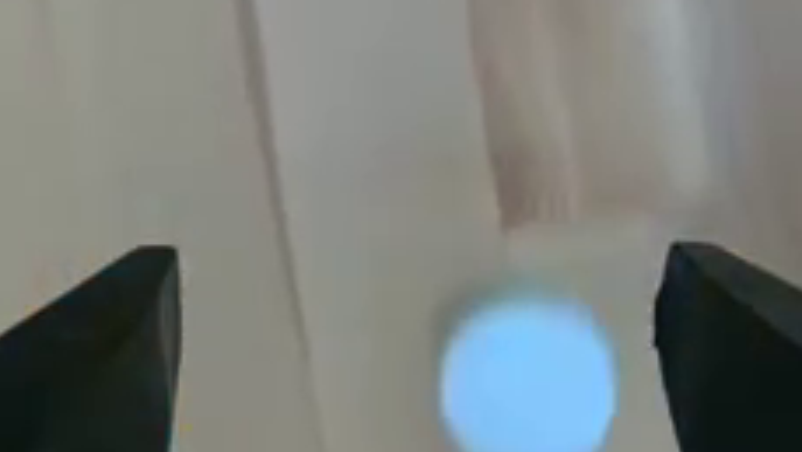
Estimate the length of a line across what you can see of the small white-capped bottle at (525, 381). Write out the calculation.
Real span ≈ 2.7 cm
Edge pixels: (436, 381), (618, 381)
Span in the image = 618 - 436 = 182 px
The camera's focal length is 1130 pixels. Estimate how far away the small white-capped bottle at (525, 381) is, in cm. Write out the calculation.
Distance from the camera = focal length × real span / span in the image = 1130 × 2.7 / 182 = 16.8 cm
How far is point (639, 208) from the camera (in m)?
0.230
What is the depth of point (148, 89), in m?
0.239
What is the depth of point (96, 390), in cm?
7.8
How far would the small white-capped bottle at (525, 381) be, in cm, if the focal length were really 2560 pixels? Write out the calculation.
Distance from the camera = focal length × real span / span in the image = 2560 × 2.7 / 182 = 38.0 cm
